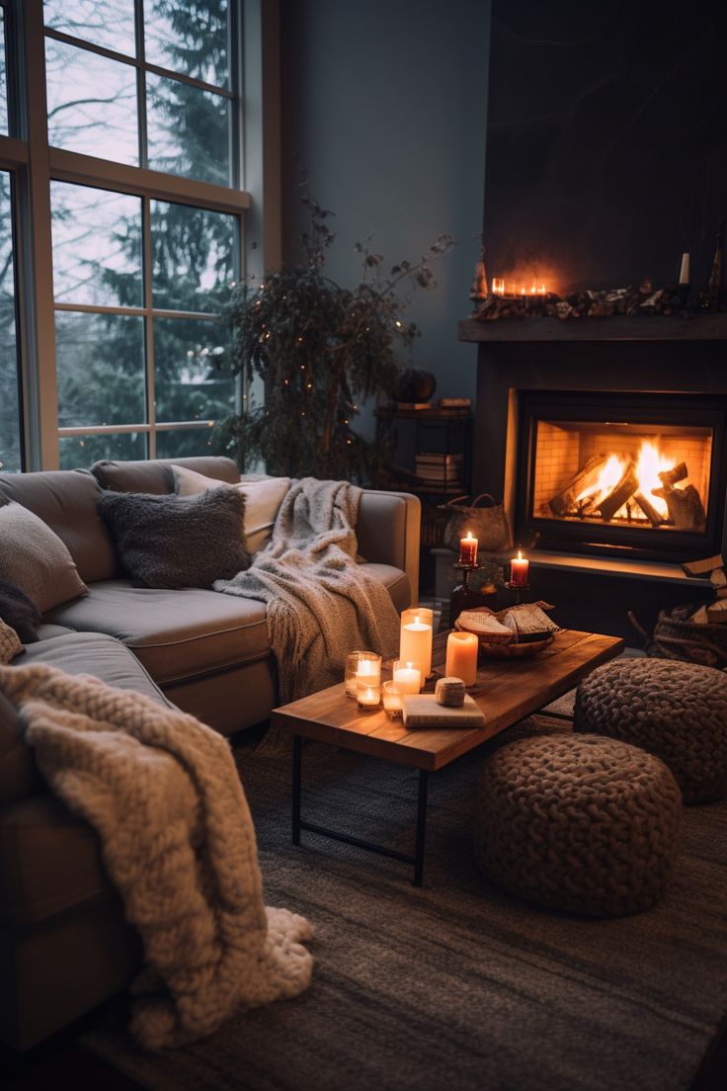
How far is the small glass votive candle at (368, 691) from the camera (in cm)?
232.2
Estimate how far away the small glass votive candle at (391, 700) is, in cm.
226.0
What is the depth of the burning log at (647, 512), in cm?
427.3
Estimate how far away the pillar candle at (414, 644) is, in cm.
249.6
